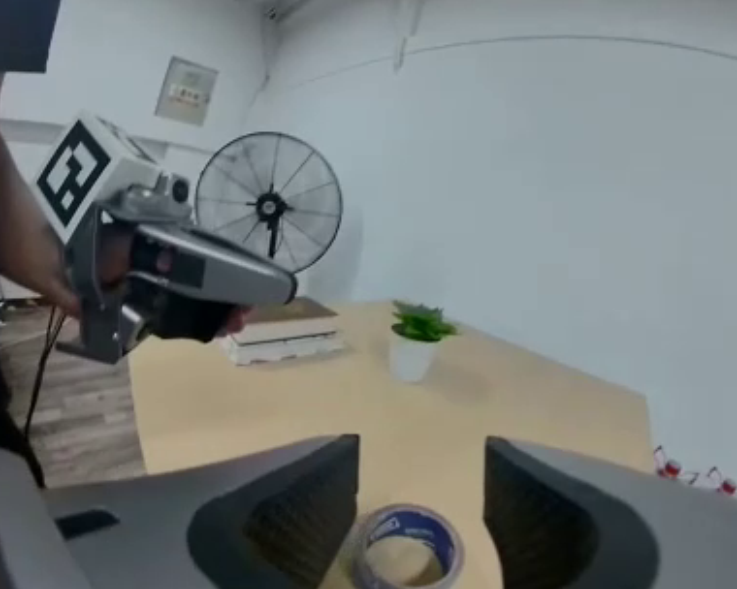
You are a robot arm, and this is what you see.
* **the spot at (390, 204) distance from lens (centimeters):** 160
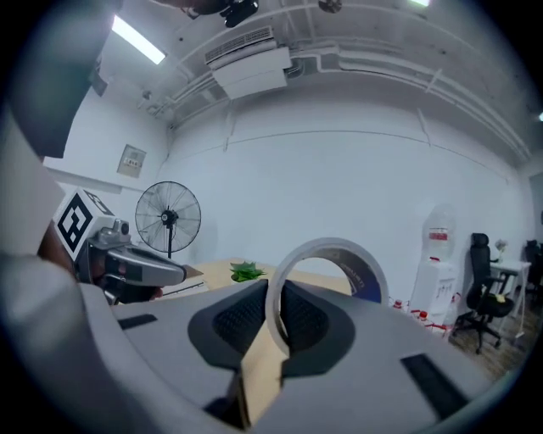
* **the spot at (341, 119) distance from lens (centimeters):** 118
